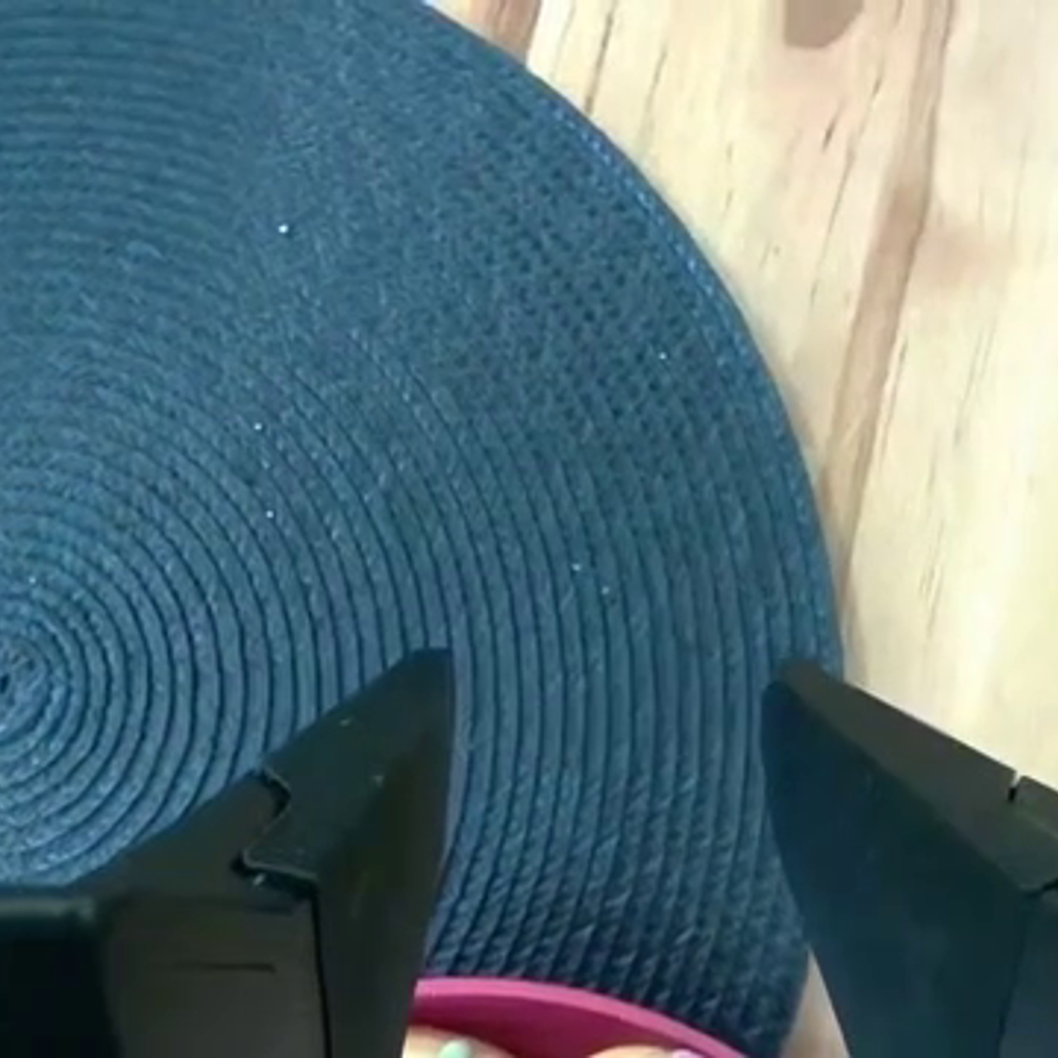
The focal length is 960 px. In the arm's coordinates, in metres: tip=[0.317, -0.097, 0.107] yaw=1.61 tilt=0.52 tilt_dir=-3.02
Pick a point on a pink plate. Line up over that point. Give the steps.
Pink plate: pixel (504, 1015)
Spot straight below the gripper: (602, 703)
Error right in the image ≈ -0.020 m
Error up in the image ≈ -0.060 m
Image right, in the arm's axes = (cos(yaw), sin(yaw)) = (cos(1.61), sin(1.61)) = (-0.039, 0.999)
Image up, in the arm's axes = (-sin(yaw), cos(yaw)) = (-0.999, -0.039)
Move = error right * image right + error up * image up = -0.020 * (-0.039, 0.999) + (-0.060) * (-0.999, -0.039) = (0.061, -0.018) m
New position = tip + move = (0.317, -0.097) + (0.061, -0.018) = (0.378, -0.115) m
Distance to move = sqrt(0.061^2 + (-0.018)^2) = 0.064 m
Lined up already (within 0.02 m)? 0.064 >= 0.02, so no
